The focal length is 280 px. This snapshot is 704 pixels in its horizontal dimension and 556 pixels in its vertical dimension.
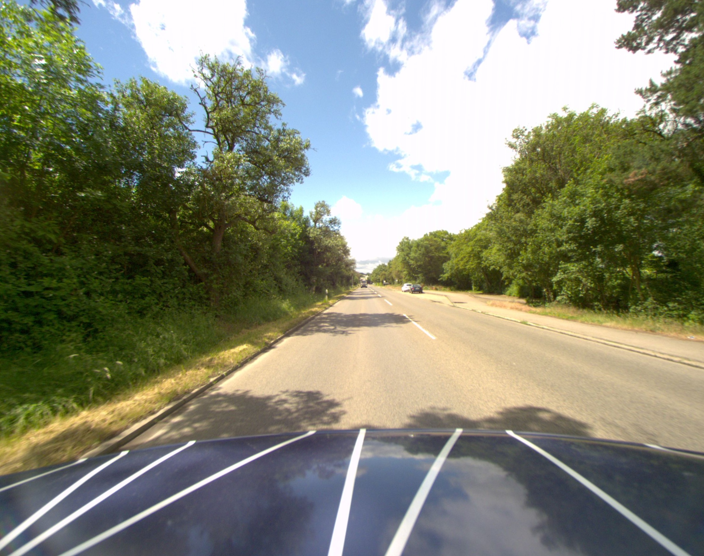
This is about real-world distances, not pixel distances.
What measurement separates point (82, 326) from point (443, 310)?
15.1 metres

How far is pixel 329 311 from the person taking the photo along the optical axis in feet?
55.6

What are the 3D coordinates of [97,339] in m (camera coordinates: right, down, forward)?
(-5.60, 1.36, 6.50)

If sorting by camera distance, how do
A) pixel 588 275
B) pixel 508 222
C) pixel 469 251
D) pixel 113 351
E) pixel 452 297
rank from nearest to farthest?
pixel 113 351 < pixel 588 275 < pixel 508 222 < pixel 452 297 < pixel 469 251

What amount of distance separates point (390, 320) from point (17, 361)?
10053mm

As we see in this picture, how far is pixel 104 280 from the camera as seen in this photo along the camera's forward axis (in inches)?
298

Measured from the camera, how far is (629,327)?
346 inches

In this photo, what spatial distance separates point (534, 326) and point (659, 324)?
3.32m

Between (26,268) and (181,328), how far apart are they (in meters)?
3.13

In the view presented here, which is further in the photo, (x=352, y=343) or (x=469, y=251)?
(x=469, y=251)

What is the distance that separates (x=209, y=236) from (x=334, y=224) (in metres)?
20.0

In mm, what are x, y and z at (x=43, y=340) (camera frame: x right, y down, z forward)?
(-5859, 1206, 5659)

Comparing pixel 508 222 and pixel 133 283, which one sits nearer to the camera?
pixel 133 283

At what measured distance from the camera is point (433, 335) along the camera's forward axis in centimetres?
846

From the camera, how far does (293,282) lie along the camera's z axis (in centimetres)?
2448

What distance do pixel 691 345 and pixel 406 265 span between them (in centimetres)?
5828

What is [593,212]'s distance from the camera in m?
9.88

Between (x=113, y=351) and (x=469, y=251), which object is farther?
(x=469, y=251)

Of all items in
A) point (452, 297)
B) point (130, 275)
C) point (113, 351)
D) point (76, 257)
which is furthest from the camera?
point (452, 297)

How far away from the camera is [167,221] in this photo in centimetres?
1038

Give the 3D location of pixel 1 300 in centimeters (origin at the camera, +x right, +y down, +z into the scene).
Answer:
(-603, 40, 517)

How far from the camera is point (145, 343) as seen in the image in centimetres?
669

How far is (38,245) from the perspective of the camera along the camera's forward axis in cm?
675
